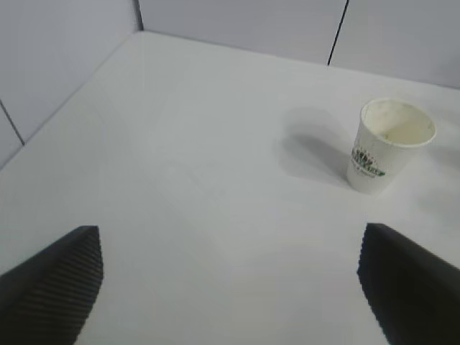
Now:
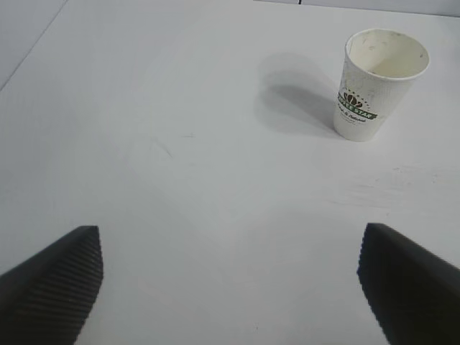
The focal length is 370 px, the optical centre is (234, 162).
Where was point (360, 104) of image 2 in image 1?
[370, 162]
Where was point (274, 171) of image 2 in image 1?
[287, 211]
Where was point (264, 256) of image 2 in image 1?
[269, 286]
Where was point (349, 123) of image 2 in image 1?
[360, 177]
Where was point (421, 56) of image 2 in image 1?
[428, 127]
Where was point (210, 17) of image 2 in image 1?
[247, 68]
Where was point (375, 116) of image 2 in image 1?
[383, 174]
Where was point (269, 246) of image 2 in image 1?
[274, 277]
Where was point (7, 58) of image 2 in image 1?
[70, 84]
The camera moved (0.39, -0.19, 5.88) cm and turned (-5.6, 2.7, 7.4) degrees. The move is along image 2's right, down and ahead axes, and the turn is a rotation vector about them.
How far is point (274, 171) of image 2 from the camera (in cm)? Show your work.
Match in image 1: (287, 211)
Lens distortion: small
With the camera's turn undone = (287, 211) rotated by (5.6, -2.7, -7.4) degrees = (272, 168)
Shift in y = 168 - 171 = -3 px, too small to triangulate
Depth by eye ≈ 45.4 cm
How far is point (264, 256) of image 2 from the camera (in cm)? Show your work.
Match in image 1: (269, 286)
Lens distortion: small
With the camera's turn undone = (269, 286) rotated by (5.6, -2.7, -7.4) degrees = (264, 242)
Shift in y = 242 - 256 = -14 px
Pixels from centre = 242 - 162 = 80 px
Depth = (focal length · move down - pixels from centre · move ahead) / shift = (370 · (-0.19) - 80 · 5.88) / (-14) = (-70.3 - 470.4) / (-14) = -540.7 / (-14) = 38.6 cm
